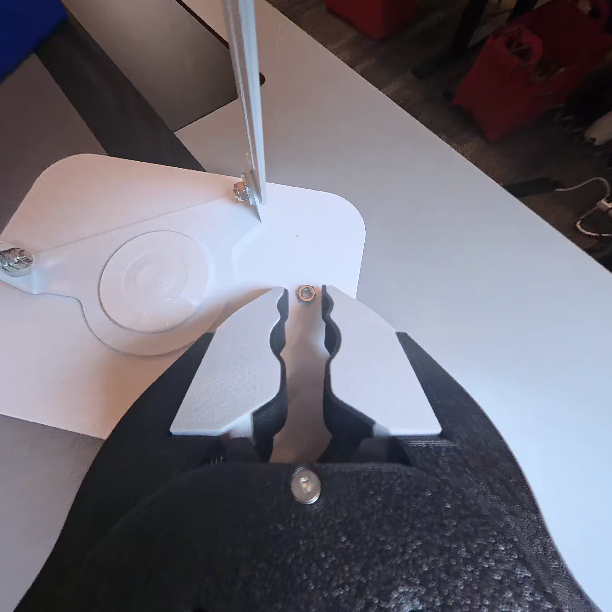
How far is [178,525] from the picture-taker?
0.146 ft

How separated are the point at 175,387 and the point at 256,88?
3.34 inches

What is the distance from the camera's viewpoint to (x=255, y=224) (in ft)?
0.53

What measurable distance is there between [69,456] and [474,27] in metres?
2.02

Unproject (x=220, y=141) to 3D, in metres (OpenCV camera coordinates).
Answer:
(-0.064, -0.122, 0.191)

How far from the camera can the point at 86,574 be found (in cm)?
3.9

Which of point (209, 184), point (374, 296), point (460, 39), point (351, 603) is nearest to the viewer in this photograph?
point (351, 603)

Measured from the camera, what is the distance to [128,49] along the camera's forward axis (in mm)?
227

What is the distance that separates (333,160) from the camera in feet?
0.61

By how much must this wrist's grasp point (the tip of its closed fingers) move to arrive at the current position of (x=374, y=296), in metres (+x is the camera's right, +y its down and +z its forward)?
(0.041, 0.003, 0.009)

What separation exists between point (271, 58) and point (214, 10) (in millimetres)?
90

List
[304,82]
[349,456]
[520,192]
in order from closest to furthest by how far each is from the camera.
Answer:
[349,456] → [304,82] → [520,192]

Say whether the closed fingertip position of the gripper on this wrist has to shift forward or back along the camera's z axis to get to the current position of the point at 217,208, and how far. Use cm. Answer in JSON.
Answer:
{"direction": "forward", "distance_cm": 2.3}

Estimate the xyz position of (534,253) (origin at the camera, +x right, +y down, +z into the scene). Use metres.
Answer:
(0.145, -0.033, 0.163)

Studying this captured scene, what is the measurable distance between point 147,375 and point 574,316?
247 millimetres

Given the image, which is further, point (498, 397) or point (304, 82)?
point (304, 82)

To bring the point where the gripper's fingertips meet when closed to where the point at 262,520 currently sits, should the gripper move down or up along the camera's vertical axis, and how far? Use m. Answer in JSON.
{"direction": "down", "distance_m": 0.046}

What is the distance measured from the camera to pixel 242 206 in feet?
0.54

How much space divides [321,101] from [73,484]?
0.957 ft

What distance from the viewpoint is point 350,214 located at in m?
0.17

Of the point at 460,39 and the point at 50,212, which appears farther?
the point at 460,39

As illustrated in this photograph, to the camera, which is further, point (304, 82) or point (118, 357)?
point (304, 82)

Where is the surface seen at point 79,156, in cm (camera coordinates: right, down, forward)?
(-16.6, -10.9, 18.8)

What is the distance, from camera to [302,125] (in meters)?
0.20

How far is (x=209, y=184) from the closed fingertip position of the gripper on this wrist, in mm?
106

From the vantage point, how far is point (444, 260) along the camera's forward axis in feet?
0.53

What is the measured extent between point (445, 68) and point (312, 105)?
5.614 feet
